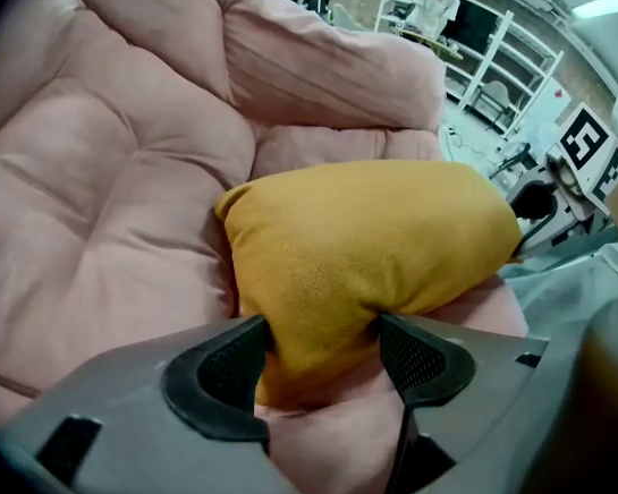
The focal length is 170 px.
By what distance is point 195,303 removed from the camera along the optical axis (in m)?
0.123

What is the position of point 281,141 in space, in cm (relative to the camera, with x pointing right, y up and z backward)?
(-4.2, 15.7, -22.6)

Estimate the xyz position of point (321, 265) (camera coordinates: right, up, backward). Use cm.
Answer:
(0.7, -1.1, -9.7)

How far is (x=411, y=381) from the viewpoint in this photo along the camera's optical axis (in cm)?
5.6

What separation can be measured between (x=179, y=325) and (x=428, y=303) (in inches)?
7.29

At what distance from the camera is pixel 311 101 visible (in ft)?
0.659

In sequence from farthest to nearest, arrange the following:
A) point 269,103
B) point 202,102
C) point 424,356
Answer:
point 269,103
point 202,102
point 424,356

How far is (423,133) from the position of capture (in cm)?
24.2

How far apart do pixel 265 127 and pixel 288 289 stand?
262 millimetres

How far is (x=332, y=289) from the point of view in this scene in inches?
3.84

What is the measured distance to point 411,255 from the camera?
0.089 meters

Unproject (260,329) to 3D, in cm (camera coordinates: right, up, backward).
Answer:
(-2.5, -4.2, -8.2)

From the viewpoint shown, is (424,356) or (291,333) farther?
(291,333)

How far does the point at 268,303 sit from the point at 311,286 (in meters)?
0.026

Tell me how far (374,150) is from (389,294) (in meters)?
0.247

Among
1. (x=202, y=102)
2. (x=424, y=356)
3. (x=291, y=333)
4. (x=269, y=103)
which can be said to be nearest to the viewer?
(x=424, y=356)

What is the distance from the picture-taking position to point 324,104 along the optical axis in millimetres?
205

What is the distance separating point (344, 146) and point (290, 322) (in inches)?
10.16

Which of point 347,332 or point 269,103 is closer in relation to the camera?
point 347,332

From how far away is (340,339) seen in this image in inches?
3.44

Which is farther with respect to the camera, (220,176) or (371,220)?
(220,176)

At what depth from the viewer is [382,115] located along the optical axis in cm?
21.7

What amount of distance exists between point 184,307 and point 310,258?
0.349ft
